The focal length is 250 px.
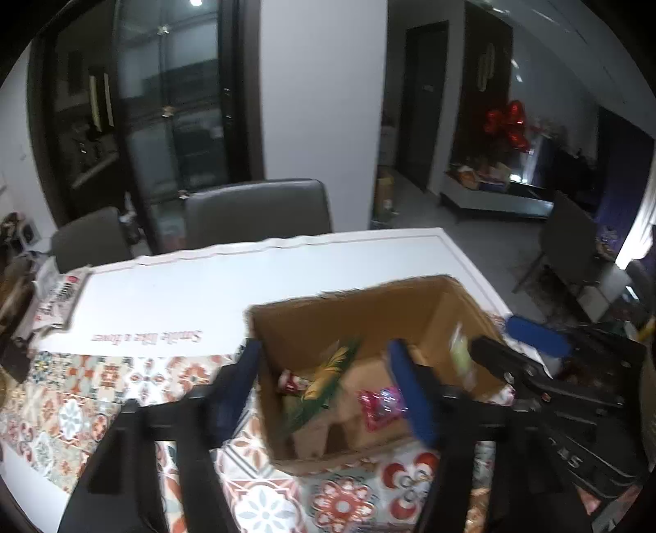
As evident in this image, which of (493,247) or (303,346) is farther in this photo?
(493,247)

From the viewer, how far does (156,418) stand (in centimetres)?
6.4

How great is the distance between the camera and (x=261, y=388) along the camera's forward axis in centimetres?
19.0

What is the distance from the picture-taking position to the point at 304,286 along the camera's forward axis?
47.2 centimetres

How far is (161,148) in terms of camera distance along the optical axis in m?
1.03

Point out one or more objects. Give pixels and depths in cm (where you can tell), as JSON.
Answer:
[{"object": "green cracker packet", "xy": [324, 386]}, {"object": "open cardboard box", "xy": [369, 299], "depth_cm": 25.8}]

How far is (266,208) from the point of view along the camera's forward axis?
1.924ft

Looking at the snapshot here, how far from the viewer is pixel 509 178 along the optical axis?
1909mm

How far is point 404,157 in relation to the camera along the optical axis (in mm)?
2992

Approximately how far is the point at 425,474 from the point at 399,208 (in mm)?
2340

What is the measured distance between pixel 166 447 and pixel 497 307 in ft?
2.06

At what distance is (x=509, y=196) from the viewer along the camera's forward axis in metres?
1.95

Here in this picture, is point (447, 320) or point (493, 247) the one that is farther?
point (493, 247)

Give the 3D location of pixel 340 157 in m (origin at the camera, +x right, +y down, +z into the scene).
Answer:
(0.078, -0.632, 1.207)

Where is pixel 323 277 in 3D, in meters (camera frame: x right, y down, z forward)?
(-0.004, -0.002, 0.490)

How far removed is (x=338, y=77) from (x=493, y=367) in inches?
50.10

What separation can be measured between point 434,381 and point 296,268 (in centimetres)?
43.7

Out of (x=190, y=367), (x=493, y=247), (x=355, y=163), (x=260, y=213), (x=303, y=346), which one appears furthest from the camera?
(x=493, y=247)
